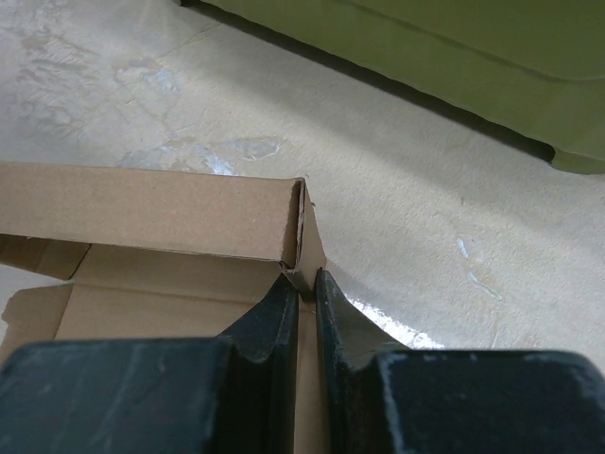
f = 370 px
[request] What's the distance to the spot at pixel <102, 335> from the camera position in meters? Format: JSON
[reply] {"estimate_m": 0.175}
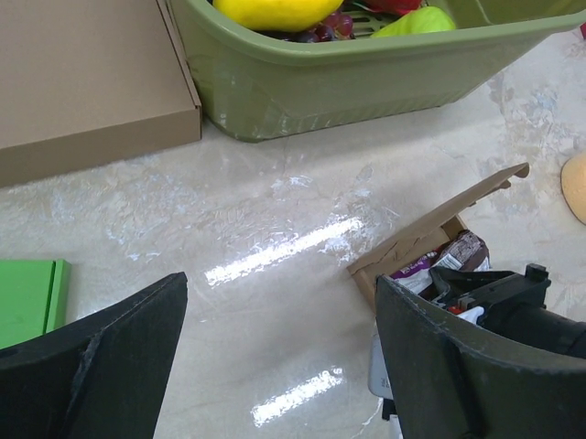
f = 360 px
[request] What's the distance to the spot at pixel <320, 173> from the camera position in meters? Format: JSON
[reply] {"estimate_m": 0.384}
